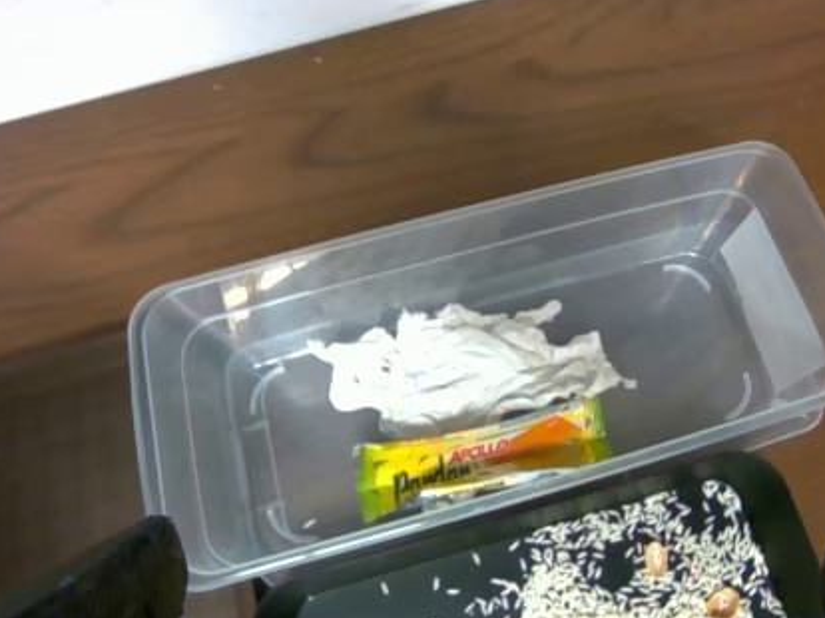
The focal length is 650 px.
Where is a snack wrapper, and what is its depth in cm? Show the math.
Location: (457, 465)
Edge pixels: (359, 484), (604, 428)
Span in the image = sqrt((604 - 359)^2 + (484 - 428)^2) = 251 px
True span ≈ 13.4 cm
Distance = focal length * true span / span in the image = 650 * 13.4 / 251 = 34.7 cm
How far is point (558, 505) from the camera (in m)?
0.359
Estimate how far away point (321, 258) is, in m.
0.303
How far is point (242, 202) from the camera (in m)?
0.422
